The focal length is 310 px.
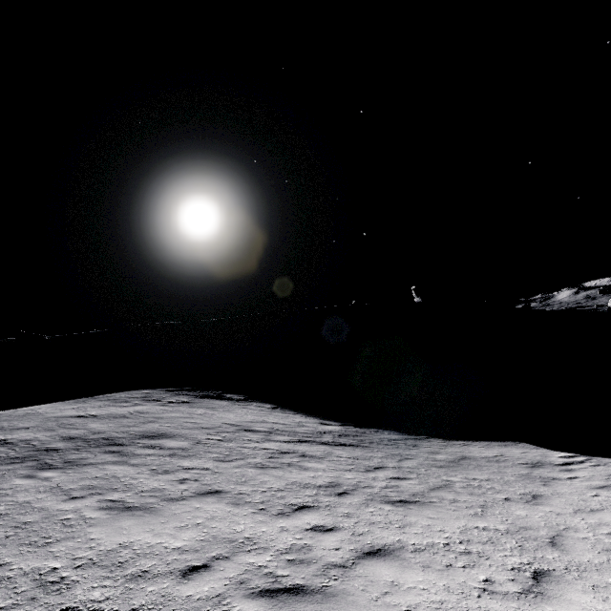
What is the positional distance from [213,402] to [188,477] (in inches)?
547

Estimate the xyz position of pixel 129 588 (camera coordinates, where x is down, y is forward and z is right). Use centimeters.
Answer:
(358, 386, -223)

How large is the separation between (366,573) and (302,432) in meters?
11.1

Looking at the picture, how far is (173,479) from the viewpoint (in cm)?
800

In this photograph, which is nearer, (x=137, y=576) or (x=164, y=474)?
(x=137, y=576)

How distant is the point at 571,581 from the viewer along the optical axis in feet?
13.9

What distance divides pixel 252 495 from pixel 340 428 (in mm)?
10059

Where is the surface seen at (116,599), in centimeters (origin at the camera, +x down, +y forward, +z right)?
(354, 368, -227)

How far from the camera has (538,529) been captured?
19.3ft

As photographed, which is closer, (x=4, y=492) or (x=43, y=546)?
(x=43, y=546)

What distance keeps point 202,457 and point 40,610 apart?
6878 millimetres

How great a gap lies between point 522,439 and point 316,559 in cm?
1403

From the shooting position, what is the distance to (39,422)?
47.3ft

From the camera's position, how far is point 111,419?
1552 centimetres

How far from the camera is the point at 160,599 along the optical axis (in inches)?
145

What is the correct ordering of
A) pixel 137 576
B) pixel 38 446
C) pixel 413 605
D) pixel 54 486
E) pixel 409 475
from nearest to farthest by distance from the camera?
pixel 413 605 → pixel 137 576 → pixel 54 486 → pixel 409 475 → pixel 38 446

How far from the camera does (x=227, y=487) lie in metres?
7.65

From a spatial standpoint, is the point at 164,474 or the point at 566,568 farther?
the point at 164,474

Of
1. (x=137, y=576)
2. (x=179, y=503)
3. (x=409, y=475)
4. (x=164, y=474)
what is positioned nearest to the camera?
(x=137, y=576)

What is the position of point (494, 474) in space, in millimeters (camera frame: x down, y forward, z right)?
(5330, 9664, 5965)

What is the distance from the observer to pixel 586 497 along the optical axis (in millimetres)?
7566

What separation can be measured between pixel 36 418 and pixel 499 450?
21.9 m

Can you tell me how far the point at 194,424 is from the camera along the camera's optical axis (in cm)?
1530
